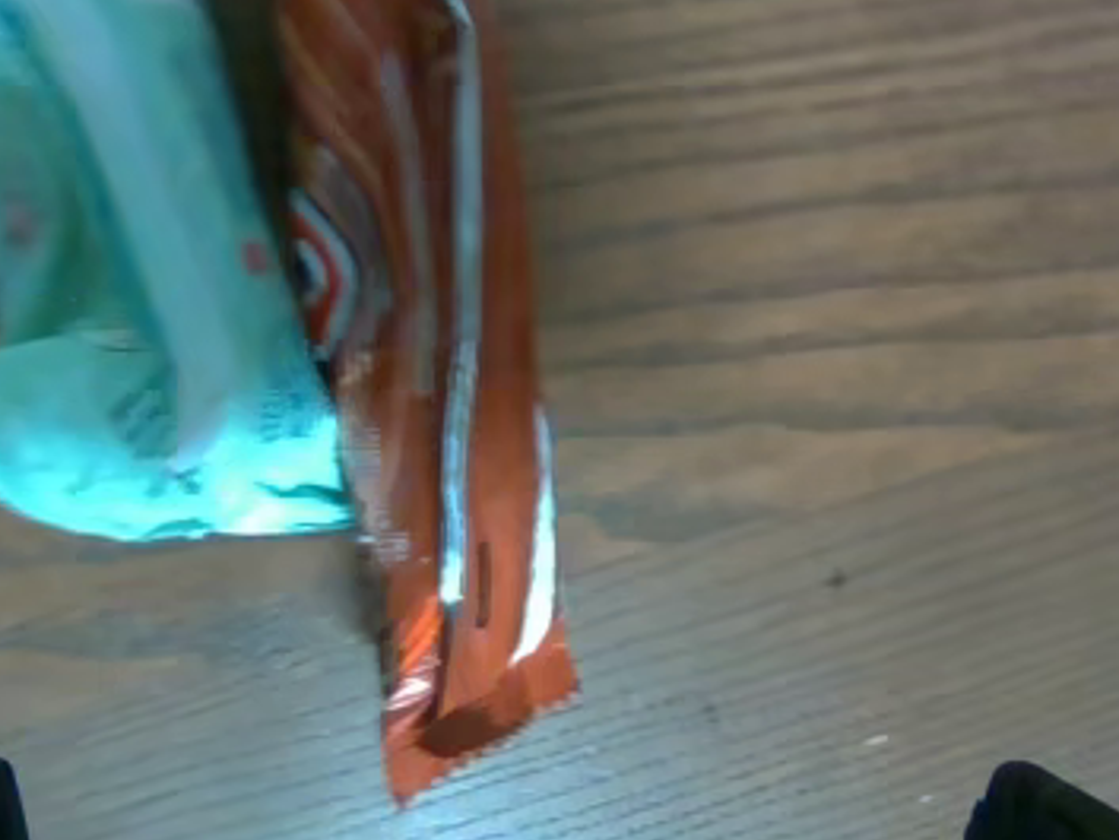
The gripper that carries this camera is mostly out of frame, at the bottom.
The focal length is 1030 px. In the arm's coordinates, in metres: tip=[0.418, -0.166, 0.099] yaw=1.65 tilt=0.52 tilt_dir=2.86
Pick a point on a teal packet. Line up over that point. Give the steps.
Teal packet: at (134, 423)
Going straight down, the gripper lands at: (390, 673)
Gap right in the picture ≈ -0.039 m
Gap up in the picture ≈ 0.039 m
Picture right, in the arm's axes = (cos(yaw), sin(yaw)) = (cos(1.65), sin(1.65)) = (-0.079, 0.997)
Picture up, in the arm's axes = (-sin(yaw), cos(yaw)) = (-0.997, -0.079)
Move = gap right × picture right + gap up × picture up = -0.039 × (-0.079, 0.997) + 0.039 × (-0.997, -0.079) = (-0.036, -0.042) m
Goal = tip + move = (0.418, -0.166) + (-0.036, -0.042) = (0.382, -0.208) m
Distance to move = √((-0.036)² + (-0.042)²) = 0.055 m
Lined up already (within 0.02 m)? 0.055 ≥ 0.02, so no
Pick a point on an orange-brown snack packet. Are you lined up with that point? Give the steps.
Orange-brown snack packet: at (407, 198)
Going straight down, the gripper lands at: (390, 673)
Gap right in the picture ≈ 0.001 m
Gap up in the picture ≈ 0.077 m
Picture right, in the arm's axes = (cos(yaw), sin(yaw)) = (cos(1.65), sin(1.65)) = (-0.079, 0.997)
Picture up, in the arm's axes = (-sin(yaw), cos(yaw)) = (-0.997, -0.079)
Move = gap right × picture right + gap up × picture up = 0.001 × (-0.079, 0.997) + 0.077 × (-0.997, -0.079) = (-0.077, -0.005) m
Goal = tip + move = (0.418, -0.166) + (-0.077, -0.005) = (0.341, -0.171) m
Distance to move = √((-0.077)² + (-0.005)²) = 0.077 m
Lined up (within 0.02 m)? 0.077 ≥ 0.02, so no
